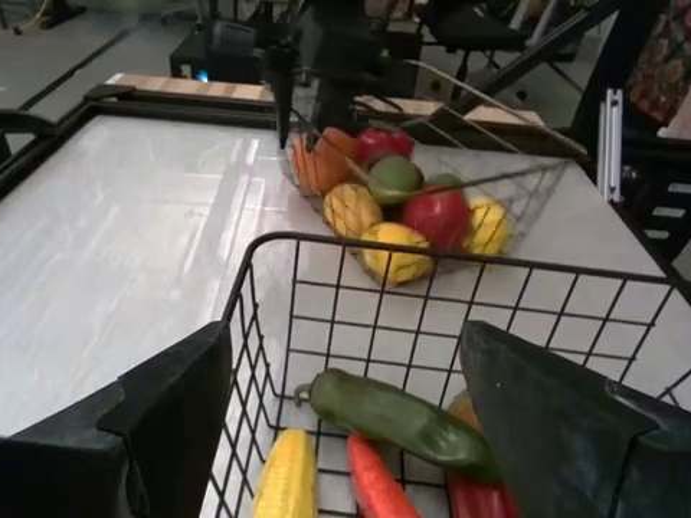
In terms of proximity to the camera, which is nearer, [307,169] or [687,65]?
[307,169]

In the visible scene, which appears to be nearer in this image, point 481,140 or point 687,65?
point 481,140

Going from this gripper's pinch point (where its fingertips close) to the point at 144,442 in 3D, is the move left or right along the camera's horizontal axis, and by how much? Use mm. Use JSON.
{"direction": "left", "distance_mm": 27}

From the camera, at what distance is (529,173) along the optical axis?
2.153 ft

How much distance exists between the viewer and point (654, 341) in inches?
17.12

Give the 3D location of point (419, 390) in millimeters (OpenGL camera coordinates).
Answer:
(55, -101, -360)

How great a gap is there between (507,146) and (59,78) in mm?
3086

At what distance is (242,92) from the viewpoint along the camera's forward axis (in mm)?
787

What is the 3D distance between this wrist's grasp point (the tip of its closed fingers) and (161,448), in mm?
53

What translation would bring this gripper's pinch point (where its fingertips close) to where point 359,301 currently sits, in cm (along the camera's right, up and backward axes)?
(1.1, -1.9, -31.8)

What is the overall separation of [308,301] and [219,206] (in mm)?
179

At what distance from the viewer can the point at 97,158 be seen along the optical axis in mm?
568

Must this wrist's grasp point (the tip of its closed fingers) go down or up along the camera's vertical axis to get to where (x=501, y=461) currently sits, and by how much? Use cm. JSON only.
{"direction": "down", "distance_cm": 1.9}

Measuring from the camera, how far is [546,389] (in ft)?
0.254

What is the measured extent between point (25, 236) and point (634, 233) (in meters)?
0.673

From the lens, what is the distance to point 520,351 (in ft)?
0.291

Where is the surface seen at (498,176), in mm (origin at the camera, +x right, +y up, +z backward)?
(197, 107, -625)

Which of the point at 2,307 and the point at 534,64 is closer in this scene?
the point at 2,307

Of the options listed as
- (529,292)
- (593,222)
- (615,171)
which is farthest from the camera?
(615,171)

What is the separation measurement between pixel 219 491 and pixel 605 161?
630 mm

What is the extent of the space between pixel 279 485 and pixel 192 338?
18.6 centimetres

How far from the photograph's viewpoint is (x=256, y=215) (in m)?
0.514

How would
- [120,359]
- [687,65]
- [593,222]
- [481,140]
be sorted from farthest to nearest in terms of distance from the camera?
[687,65] → [481,140] → [593,222] → [120,359]

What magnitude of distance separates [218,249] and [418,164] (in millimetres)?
317

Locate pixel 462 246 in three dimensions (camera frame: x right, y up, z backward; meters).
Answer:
(0.105, 0.011, -0.434)

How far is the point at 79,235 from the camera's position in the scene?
0.450 metres

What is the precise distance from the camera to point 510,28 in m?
2.638
